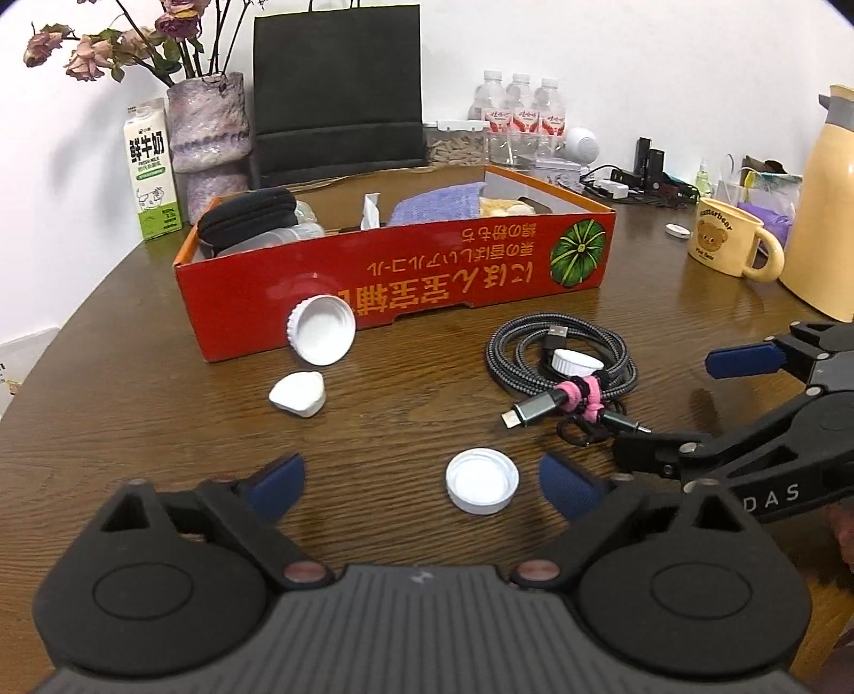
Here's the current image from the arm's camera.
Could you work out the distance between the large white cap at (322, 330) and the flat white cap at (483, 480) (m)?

0.131 meters.

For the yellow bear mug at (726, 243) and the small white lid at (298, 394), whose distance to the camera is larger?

The yellow bear mug.

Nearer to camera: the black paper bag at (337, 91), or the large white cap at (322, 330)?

The large white cap.

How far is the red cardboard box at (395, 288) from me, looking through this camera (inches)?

10.0 inches.

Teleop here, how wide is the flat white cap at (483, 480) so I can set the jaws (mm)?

30 millimeters.

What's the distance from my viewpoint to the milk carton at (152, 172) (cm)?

46.7 centimeters.

